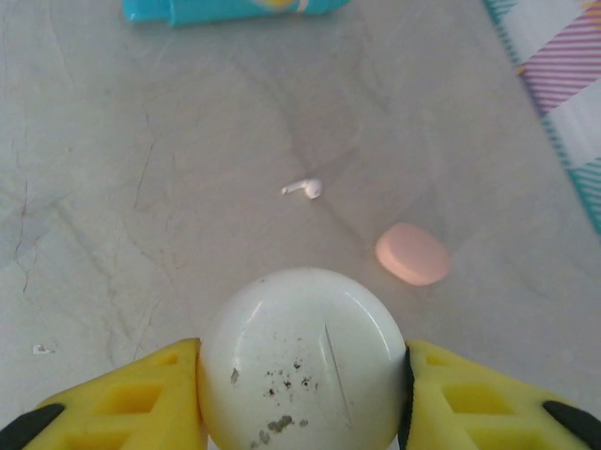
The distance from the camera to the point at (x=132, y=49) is 0.314 m.
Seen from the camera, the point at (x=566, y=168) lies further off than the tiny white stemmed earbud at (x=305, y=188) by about 0.166 m.
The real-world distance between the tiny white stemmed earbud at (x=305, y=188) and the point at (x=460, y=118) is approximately 0.231 m.
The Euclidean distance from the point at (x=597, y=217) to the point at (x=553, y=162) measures 0.087 m.
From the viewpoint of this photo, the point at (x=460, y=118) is 0.422 m away.
